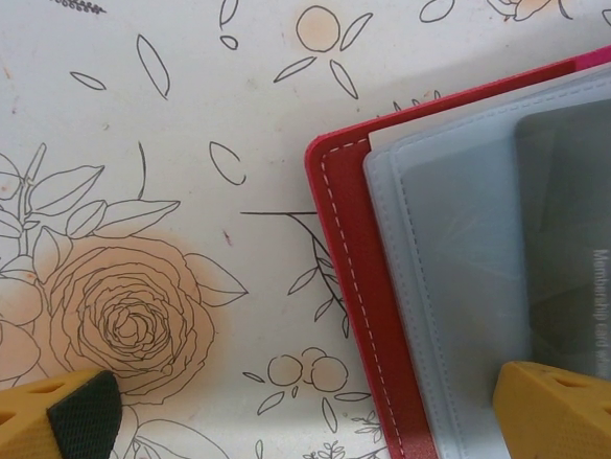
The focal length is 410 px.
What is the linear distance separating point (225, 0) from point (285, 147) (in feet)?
0.11

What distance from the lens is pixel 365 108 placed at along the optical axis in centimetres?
9.0

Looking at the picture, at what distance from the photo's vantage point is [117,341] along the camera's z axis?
0.09 meters

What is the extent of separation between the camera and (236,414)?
0.10 meters

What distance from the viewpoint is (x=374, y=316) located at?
0.09m

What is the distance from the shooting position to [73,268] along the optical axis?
89 mm

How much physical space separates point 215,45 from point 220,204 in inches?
1.30

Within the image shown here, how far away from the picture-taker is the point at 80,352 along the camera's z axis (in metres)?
0.09

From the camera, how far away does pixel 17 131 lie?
0.275 ft

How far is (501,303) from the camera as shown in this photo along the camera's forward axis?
0.288 feet

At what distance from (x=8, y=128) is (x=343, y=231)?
7.3 cm

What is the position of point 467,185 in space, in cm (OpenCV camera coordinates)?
(3.2, -0.9, 8.1)

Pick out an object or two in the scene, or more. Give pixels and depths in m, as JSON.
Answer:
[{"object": "grey card", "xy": [583, 222], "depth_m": 0.081}, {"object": "flowered bench", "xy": [124, 107], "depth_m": 0.085}]

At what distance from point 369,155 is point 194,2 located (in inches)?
1.87

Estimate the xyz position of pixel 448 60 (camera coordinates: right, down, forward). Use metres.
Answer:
(0.031, -0.037, 0.090)
